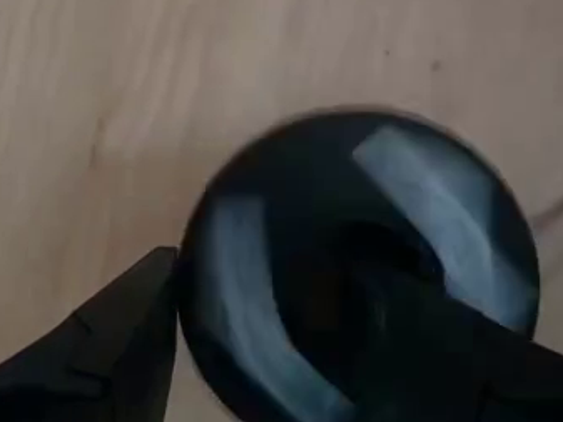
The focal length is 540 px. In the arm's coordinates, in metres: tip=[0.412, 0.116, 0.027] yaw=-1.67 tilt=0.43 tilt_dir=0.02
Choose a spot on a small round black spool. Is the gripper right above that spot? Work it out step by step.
Small round black spool: at (356, 189)
Spot straight below the gripper: (259, 270)
Offset right in the picture ≈ 0.018 m
Offset up in the picture ≈ 0.016 m
Picture right, in the arm's axes = (cos(yaw), sin(yaw)) = (cos(-1.67), sin(-1.67)) = (-0.099, -0.995)
Picture up, in the arm's axes = (-sin(yaw), cos(yaw)) = (0.995, -0.099)
Move = offset right * picture right + offset up * picture up = 0.018 * (-0.099, -0.995) + 0.016 * (0.995, -0.099) = (0.014, -0.019) m
Target = tip + move = (0.412, 0.116) + (0.014, -0.019) = (0.426, 0.097) m
Length of the move = sqrt(0.014^2 + (-0.019)^2) = 0.024 m
Lined up (within 0.02 m)? 0.024 >= 0.02, so no
